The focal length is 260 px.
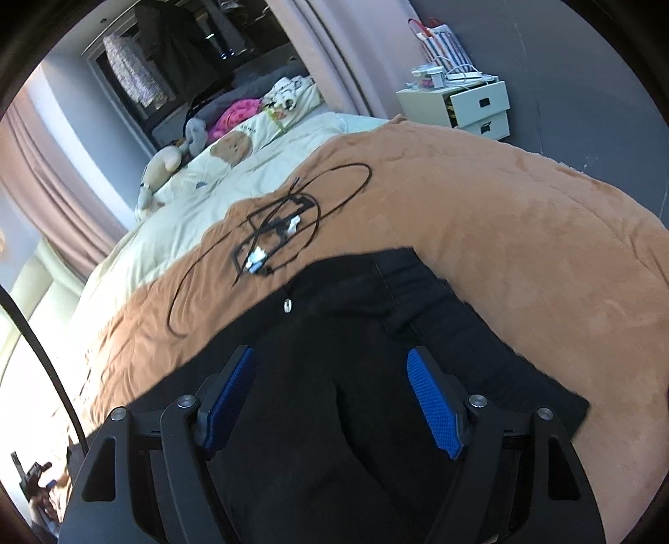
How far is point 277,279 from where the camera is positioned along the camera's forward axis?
0.979 feet

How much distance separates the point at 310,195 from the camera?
1.272 feet

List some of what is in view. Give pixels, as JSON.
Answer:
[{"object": "pants", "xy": [376, 317]}, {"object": "small metal button", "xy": [286, 305]}, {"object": "blanket", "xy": [522, 234]}]

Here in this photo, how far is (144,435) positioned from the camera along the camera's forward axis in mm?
55

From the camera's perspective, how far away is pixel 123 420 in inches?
2.12
